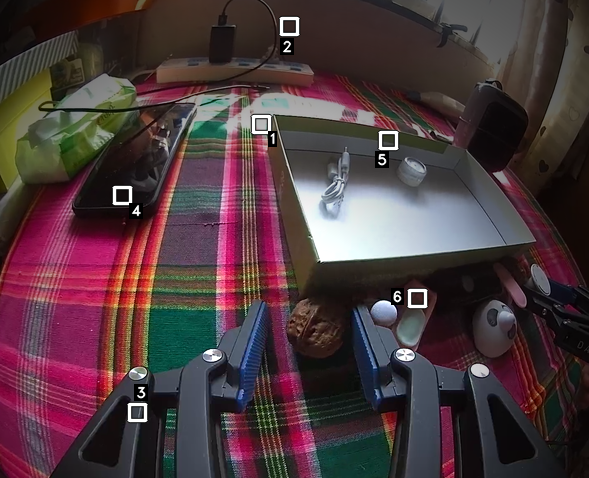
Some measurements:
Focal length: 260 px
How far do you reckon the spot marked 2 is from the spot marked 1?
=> 355 mm
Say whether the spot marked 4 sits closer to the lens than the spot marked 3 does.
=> no
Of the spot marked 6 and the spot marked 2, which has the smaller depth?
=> the spot marked 6
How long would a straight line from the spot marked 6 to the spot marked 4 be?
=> 197 mm
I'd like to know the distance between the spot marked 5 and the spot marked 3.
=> 269 mm
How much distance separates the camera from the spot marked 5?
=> 229 mm
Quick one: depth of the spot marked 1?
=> 246 mm
